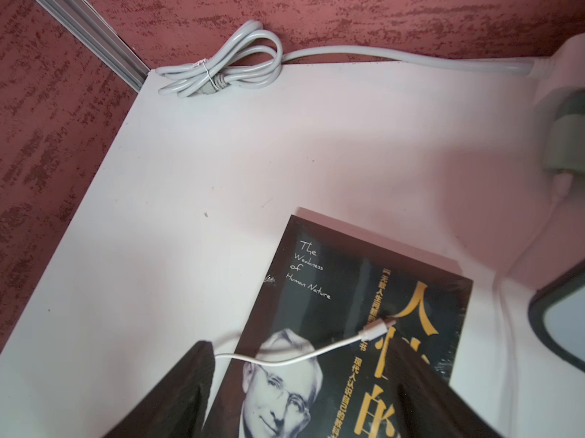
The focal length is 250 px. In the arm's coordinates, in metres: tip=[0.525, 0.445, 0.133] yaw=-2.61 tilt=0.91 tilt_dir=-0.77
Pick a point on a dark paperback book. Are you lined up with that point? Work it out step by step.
Dark paperback book: pixel (348, 379)
Where the gripper would land if lowered vertically: (340, 342)
Gap right in the picture ~ 0.005 m
Gap up in the picture ~ -0.021 m
Picture right, in the arm's axes = (cos(yaw), sin(yaw)) = (cos(-2.61), sin(-2.61)) = (-0.862, -0.507)
Picture up, in the arm's axes = (-sin(yaw), cos(yaw)) = (0.507, -0.862)
Move = gap right * picture right + gap up * picture up = 0.005 * (-0.862, -0.507) + (-0.021) * (0.507, -0.862) = (-0.015, 0.016) m
Target = tip + move = (0.525, 0.445) + (-0.015, 0.016) = (0.510, 0.461) m
Distance to move = sqrt((-0.015)**2 + 0.016**2) = 0.022 m
Lined up (within 0.02 m)? 0.022 >= 0.02, so no
